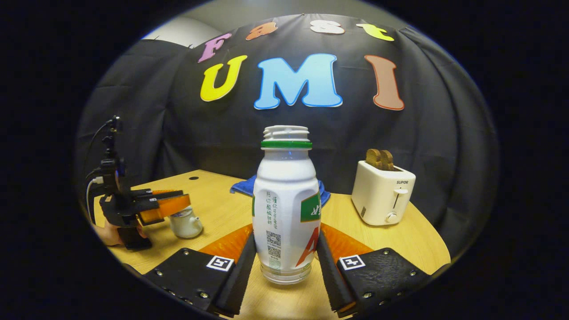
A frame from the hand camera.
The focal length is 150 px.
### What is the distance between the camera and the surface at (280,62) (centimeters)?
Around 46.5 centimeters

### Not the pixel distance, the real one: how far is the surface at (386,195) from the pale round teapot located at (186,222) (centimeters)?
Around 43.9 centimeters

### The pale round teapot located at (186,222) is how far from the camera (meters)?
Around 0.212 meters

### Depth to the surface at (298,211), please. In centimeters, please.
Around 8.1 centimeters

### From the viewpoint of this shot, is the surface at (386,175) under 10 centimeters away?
No

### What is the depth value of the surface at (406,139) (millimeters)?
Around 400 millimeters

